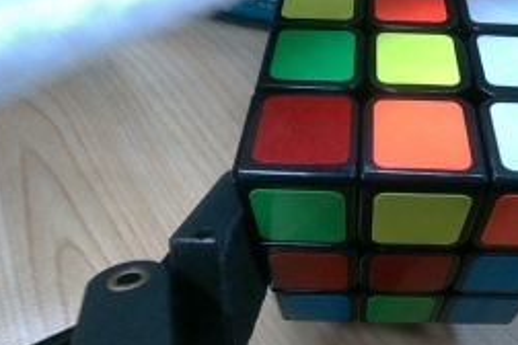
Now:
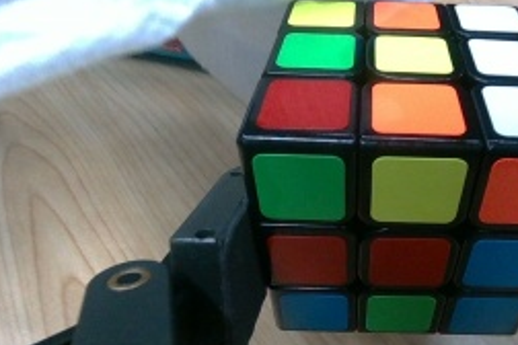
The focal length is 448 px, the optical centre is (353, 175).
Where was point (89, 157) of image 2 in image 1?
[87, 109]
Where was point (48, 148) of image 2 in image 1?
[43, 99]
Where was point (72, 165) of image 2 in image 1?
[69, 118]
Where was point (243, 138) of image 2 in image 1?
moved
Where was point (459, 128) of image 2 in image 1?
moved
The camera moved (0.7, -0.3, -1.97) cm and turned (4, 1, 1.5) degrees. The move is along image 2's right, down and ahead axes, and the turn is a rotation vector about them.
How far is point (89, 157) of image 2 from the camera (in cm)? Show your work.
In image 1: (87, 109)
Lens distortion: small
Corrected for the turn = (87, 109) rotated by (-4, -1, -1.5) degrees = (77, 147)
Shift in x = 77 - 89 = -12 px
Pixels from centre = 77 - 353 = -276 px
Depth = (focal length * move right - pixels from centre * move ahead) / shift = (448 * 0.7 - (-276) * (-1.97)) / (-12) = (313.6 - 543.72) / (-12) = -230.12 / (-12) = 19.2 cm
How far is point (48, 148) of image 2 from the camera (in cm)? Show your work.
In image 1: (43, 99)
Lens distortion: small
Corrected for the turn = (43, 99) rotated by (-4, -1, -1.5) degrees = (33, 138)
Shift in x = 33 - 48 = -15 px
Pixels from centre = 33 - 353 = -320 px
Depth = (focal length * move right - pixels from centre * move ahead) / shift = (448 * 0.7 - (-320) * (-1.97)) / (-15) = (313.6 - 630.4) / (-15) = -316.8 / (-15) = 21.1 cm
